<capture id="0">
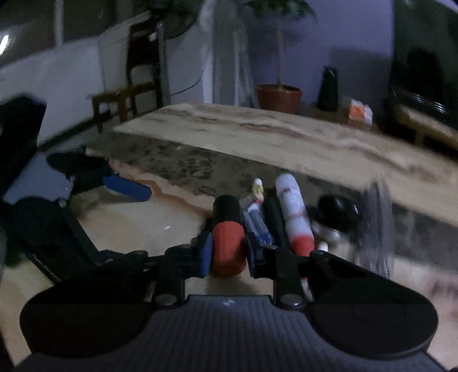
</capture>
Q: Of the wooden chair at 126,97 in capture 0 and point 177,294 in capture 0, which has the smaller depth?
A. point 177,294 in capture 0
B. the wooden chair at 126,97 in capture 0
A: A
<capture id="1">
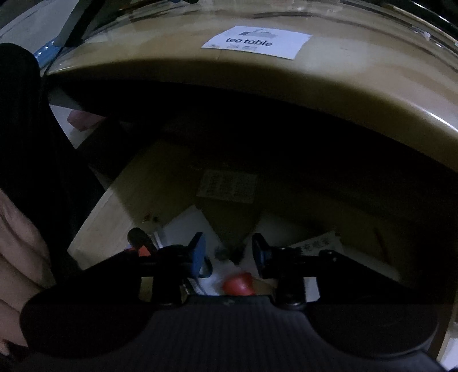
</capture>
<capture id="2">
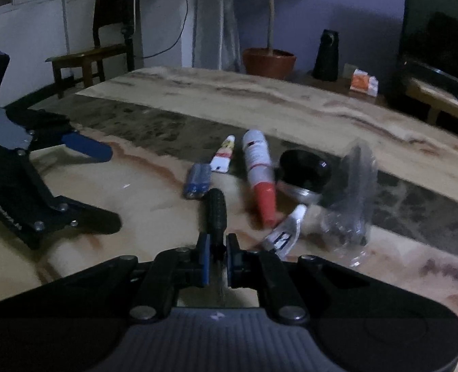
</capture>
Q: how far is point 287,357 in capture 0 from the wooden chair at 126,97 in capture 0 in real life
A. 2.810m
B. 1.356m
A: B
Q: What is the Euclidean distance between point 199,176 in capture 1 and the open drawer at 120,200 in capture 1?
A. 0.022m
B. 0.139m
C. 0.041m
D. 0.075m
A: B
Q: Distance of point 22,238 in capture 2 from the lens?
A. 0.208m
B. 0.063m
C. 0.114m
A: C
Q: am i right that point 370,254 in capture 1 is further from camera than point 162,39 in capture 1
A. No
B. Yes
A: B
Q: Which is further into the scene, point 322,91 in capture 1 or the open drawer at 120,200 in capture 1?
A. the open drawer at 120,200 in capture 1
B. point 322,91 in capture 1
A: A
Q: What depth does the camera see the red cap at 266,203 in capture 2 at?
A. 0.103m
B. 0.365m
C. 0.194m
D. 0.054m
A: C
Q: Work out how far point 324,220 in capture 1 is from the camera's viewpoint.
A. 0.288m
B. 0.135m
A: A
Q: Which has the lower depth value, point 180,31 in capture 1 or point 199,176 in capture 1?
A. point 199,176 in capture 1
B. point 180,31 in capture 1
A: B
